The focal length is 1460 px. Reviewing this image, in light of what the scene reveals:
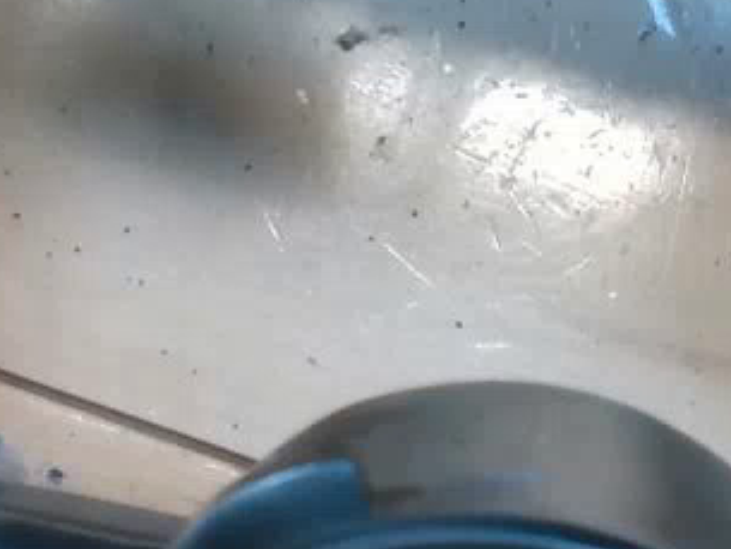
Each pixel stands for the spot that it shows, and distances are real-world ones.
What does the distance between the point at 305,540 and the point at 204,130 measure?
162 millimetres

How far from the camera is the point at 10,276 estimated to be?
11.00 inches

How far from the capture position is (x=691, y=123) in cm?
21.7

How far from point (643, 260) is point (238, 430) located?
85 mm

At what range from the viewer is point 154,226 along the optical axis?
263 millimetres

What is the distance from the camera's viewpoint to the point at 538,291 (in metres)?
0.236

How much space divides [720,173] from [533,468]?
4.88 inches

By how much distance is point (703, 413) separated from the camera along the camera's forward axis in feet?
0.755

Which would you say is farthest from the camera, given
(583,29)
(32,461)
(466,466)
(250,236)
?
(32,461)

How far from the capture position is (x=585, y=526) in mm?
96

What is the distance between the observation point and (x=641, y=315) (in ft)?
0.753

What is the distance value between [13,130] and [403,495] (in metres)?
0.185

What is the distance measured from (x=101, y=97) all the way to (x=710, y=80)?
10.5 cm

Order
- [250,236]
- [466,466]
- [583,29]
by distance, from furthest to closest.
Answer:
[250,236] > [583,29] > [466,466]

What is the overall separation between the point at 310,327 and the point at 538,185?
0.165ft

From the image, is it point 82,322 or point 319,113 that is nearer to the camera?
point 319,113

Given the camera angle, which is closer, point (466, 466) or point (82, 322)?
point (466, 466)

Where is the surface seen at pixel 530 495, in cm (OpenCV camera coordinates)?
(1.1, 1.5, 10.0)

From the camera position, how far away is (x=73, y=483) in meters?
0.288

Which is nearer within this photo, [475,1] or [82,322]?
[475,1]

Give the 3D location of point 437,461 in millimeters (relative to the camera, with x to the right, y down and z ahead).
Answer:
(5, 14, 106)

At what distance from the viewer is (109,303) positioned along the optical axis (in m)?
0.272

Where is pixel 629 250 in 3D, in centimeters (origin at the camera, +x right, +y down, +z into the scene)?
(4.1, -0.4, 22.7)
